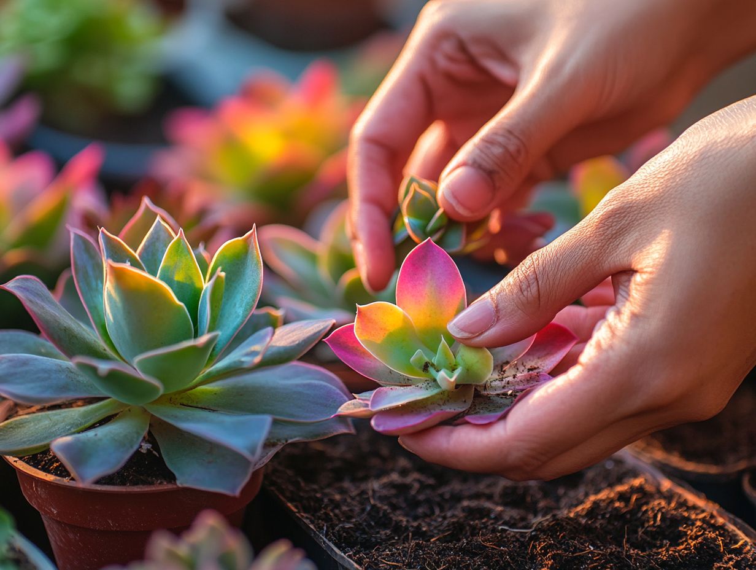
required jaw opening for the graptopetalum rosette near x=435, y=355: 8.2 centimeters
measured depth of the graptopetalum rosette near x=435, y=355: 44.5 centimeters
